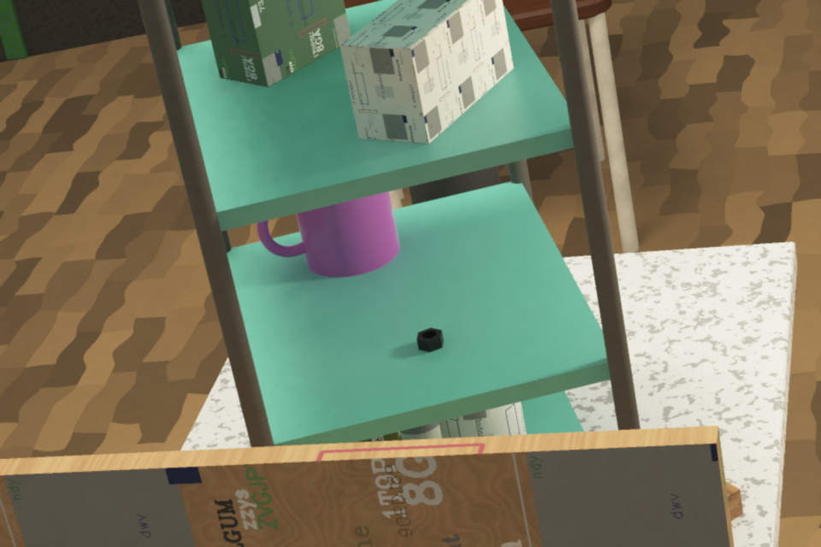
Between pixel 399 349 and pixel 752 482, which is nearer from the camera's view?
pixel 399 349

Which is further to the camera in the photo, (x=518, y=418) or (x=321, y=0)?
(x=518, y=418)

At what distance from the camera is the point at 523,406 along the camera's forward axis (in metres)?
1.955

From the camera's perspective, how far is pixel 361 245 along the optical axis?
1801mm

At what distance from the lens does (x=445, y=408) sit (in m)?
1.602

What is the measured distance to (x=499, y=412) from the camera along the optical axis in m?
1.813

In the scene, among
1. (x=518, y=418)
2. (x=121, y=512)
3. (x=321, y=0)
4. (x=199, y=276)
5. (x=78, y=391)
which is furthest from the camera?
(x=199, y=276)

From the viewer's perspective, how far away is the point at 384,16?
5.146 feet

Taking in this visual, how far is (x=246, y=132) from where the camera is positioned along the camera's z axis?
1.620 m

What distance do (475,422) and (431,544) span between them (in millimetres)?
438

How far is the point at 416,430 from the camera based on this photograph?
191.4cm

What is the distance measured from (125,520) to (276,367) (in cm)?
30.2

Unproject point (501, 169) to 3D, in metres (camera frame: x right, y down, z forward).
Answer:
(0.171, -0.195, 3.941)

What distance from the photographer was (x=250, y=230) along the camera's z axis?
3904 mm

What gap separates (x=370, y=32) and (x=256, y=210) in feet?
0.524

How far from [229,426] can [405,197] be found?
1892mm

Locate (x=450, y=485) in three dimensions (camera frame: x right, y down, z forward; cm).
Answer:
(2.6, 13.7, 135.3)
